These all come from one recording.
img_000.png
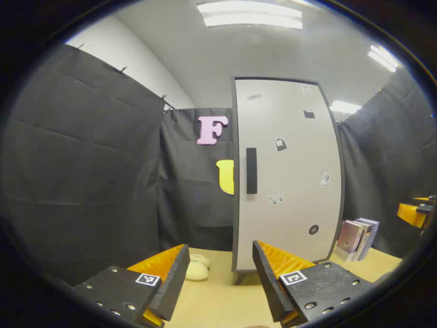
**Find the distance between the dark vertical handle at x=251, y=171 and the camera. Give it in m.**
0.465 meters

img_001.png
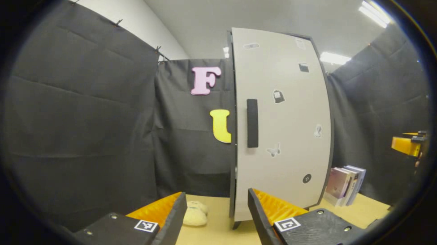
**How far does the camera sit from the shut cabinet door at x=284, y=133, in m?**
0.487 meters

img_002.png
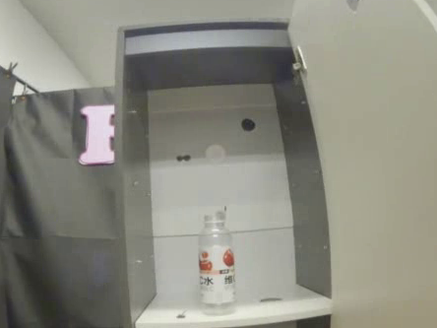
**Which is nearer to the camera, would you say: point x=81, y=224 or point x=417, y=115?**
point x=417, y=115

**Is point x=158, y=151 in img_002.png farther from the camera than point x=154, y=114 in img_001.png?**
no

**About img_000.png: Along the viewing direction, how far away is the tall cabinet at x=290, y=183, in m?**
0.461 meters

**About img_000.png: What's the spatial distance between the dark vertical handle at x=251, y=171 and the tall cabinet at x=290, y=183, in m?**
0.149 meters

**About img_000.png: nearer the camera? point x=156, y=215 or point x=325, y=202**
point x=325, y=202

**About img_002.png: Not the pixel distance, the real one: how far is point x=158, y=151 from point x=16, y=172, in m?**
0.839 meters

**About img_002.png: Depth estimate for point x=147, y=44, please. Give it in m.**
0.645 meters

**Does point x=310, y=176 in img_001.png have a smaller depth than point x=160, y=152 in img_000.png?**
yes

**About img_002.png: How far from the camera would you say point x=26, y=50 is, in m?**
2.072 meters

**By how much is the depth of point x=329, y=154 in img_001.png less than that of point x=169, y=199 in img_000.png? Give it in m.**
0.749 meters

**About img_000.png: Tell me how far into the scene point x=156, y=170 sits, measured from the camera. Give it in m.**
1.276 meters

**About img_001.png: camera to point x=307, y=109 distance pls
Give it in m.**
0.480 meters

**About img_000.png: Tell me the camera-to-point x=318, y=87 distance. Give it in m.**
0.491 meters

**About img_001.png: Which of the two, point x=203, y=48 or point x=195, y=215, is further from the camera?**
point x=203, y=48

